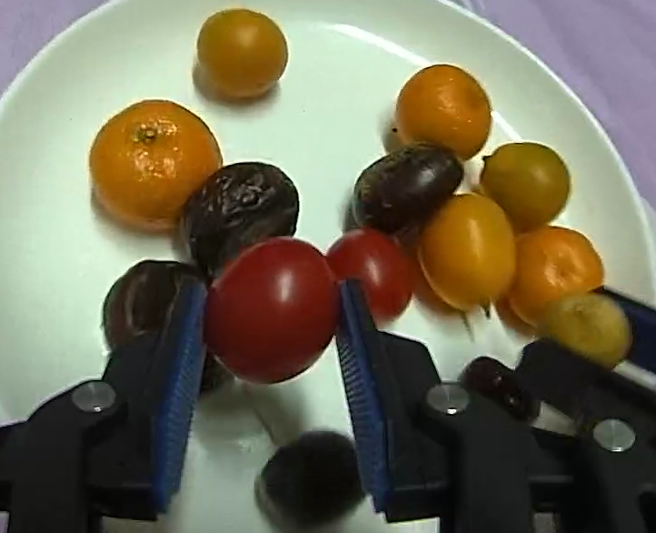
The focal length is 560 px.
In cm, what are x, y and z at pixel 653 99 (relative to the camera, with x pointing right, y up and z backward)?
(20.7, 9.2, -29.7)

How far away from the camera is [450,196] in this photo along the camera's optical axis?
18.9 cm

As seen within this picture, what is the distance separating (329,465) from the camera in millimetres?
147

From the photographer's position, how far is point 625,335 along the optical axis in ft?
0.433

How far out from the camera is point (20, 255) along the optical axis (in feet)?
0.531

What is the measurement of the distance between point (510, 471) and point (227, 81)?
0.594ft

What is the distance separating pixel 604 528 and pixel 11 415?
136 millimetres

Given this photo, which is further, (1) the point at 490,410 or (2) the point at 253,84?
(2) the point at 253,84

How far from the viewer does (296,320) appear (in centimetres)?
11.4

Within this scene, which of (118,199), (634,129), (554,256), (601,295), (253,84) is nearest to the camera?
(601,295)

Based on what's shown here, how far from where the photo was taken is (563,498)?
7.5 centimetres

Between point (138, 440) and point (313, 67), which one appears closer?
point (138, 440)

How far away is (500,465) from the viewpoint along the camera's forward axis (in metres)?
0.072

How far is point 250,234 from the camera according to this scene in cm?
16.6

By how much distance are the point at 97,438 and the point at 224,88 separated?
167mm

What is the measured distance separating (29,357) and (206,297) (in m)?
0.069

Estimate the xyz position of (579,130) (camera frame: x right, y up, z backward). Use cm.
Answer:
(11.5, 5.6, -23.0)

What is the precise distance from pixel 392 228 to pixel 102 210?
10.2cm

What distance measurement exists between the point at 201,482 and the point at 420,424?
0.100 metres

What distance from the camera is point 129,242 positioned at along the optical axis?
0.613 feet

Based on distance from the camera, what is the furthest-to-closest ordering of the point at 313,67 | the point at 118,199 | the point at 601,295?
the point at 313,67, the point at 118,199, the point at 601,295

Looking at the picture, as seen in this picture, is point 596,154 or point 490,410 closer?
point 490,410

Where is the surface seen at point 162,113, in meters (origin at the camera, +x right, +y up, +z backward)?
(-0.054, 0.049, -0.171)
